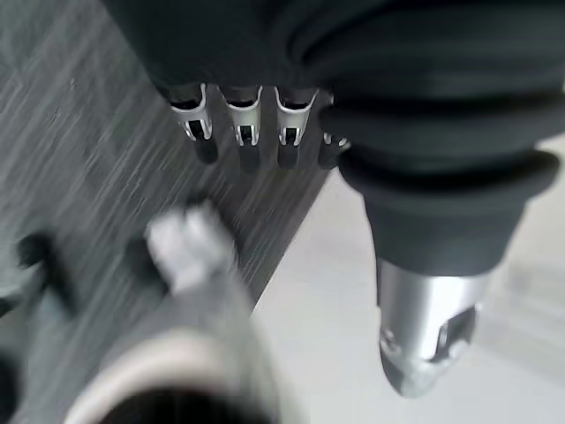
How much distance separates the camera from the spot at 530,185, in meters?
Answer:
0.071 meters
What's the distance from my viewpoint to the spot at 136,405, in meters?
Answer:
0.172 meters
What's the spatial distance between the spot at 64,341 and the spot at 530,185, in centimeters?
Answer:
78.6 centimeters
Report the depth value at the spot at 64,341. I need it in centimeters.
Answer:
58.8 centimeters
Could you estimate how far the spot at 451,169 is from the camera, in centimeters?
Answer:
7.2 centimeters
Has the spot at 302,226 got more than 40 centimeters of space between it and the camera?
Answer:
yes
